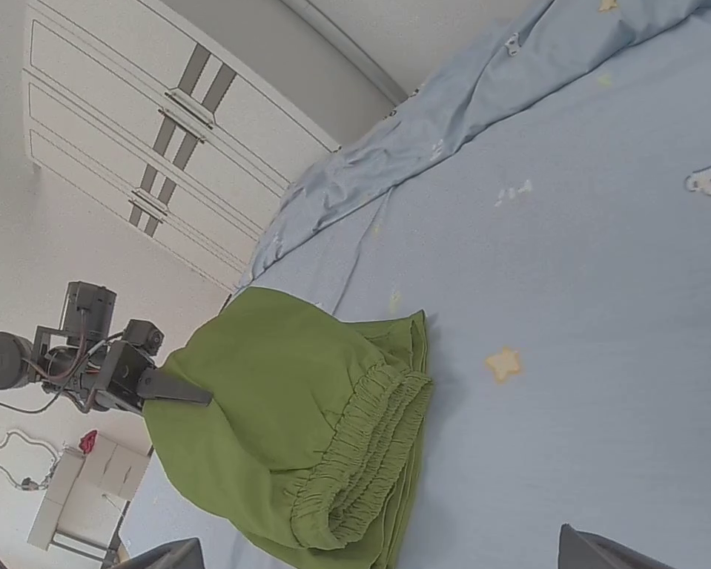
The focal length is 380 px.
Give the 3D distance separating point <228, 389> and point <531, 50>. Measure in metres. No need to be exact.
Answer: about 0.66 metres
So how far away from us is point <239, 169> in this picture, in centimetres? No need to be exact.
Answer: about 171 centimetres
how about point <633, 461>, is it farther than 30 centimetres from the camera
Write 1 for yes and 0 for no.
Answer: 0
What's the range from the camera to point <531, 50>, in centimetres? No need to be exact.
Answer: about 56 centimetres
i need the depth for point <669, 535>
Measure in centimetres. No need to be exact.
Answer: about 13 centimetres
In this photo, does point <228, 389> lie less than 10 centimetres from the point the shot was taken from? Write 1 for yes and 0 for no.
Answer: 0
